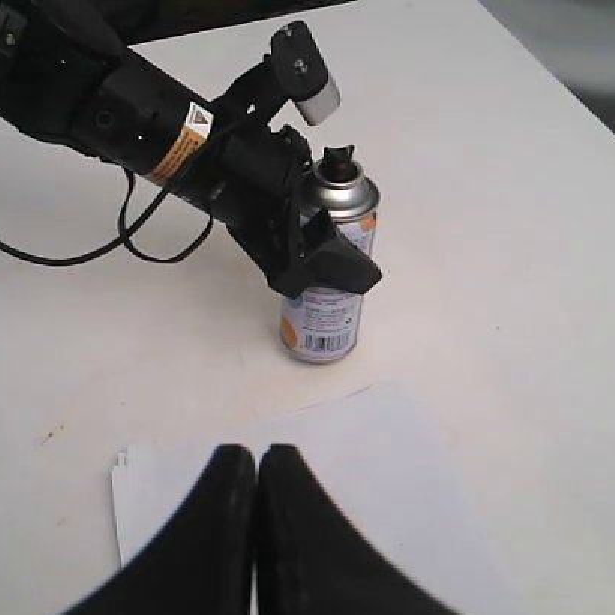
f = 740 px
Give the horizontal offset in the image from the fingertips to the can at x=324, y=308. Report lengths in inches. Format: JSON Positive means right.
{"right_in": 2.2}
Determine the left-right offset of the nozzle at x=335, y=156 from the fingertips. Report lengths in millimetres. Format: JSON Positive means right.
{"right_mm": 57}
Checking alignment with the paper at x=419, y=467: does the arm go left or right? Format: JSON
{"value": "right"}
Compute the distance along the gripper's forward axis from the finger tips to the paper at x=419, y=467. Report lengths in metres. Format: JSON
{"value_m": 0.322}
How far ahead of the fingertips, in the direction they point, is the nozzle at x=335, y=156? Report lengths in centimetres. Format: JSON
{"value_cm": 36.3}
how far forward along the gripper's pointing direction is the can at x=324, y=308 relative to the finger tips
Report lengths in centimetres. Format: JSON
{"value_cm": 36.7}
